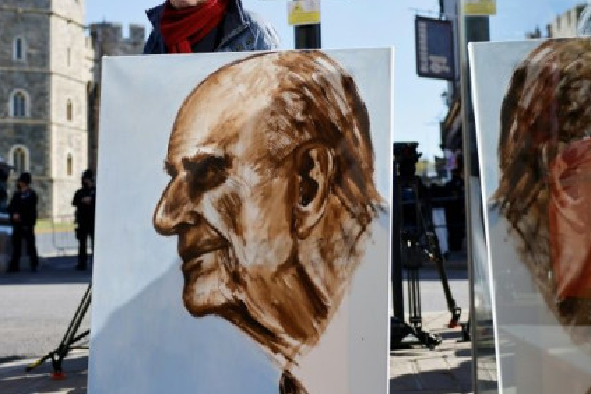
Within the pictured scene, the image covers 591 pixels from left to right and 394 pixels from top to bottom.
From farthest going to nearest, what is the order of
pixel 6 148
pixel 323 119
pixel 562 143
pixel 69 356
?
pixel 6 148 > pixel 69 356 > pixel 323 119 > pixel 562 143

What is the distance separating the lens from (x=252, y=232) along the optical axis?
211 cm

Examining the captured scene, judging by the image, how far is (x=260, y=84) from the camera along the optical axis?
215cm

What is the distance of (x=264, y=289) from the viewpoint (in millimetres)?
2102

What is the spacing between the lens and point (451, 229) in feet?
45.3

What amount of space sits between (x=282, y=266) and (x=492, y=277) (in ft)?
1.77

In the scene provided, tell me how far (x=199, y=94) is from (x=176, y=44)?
0.52 meters

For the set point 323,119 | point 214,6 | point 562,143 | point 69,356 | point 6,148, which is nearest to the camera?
point 562,143

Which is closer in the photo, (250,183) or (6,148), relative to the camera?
(250,183)

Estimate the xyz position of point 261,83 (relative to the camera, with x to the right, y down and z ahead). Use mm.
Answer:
(-84, -283, 2148)

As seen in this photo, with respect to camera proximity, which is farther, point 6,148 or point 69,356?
point 6,148

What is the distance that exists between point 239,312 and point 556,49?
37.7 inches

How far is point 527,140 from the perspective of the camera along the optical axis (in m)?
1.68

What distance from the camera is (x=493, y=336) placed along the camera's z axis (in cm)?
176

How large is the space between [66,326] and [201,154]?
17.5 feet

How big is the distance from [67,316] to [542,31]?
6.82 m

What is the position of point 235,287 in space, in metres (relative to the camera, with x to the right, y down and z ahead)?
(-0.15, 0.22, 2.13)

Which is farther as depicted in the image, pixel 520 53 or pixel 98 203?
pixel 98 203

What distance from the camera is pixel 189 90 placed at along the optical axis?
2203 millimetres

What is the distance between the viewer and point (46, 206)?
49733 millimetres

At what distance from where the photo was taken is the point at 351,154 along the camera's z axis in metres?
2.05

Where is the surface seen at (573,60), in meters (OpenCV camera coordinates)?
(0.51, -0.25, 1.62)

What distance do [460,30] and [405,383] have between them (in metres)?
2.57
